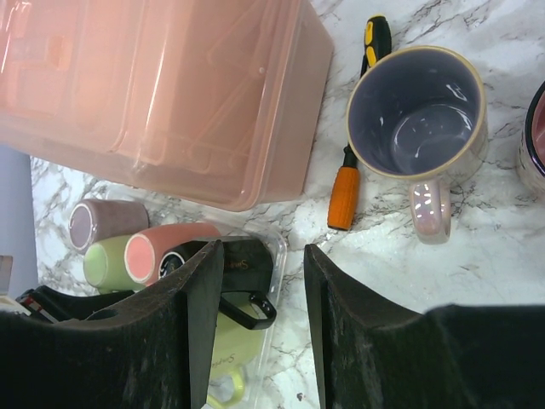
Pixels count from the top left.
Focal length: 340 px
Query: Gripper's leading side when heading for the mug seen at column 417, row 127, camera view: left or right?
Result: Right.
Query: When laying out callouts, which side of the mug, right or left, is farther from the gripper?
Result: Right.
